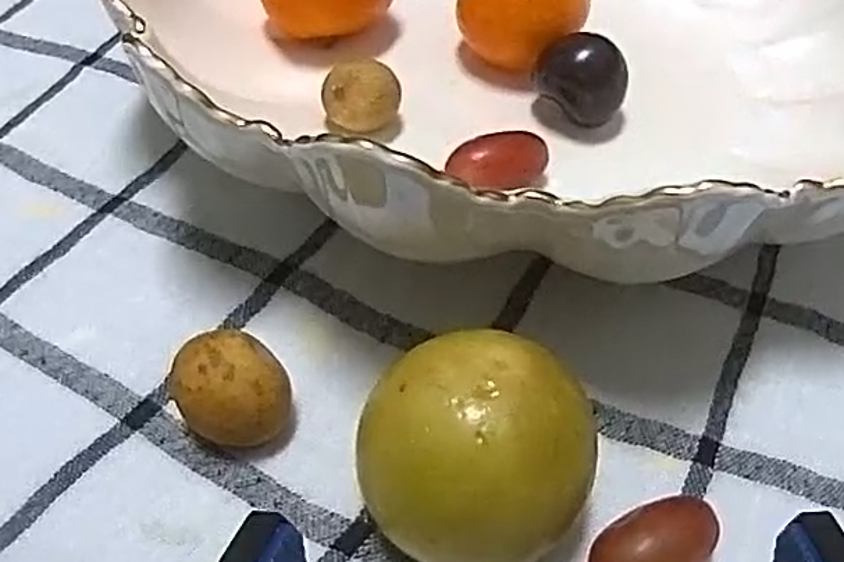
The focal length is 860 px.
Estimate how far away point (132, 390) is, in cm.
18.9
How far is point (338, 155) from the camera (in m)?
0.154
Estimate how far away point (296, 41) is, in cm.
26.9
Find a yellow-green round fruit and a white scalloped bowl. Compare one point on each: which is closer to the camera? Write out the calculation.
Yellow-green round fruit: pixel (476, 436), depth ≈ 14.9 cm
White scalloped bowl: pixel (801, 64), depth ≈ 29.4 cm
Compare the depths: 14.9 < 29.4
Answer: yellow-green round fruit
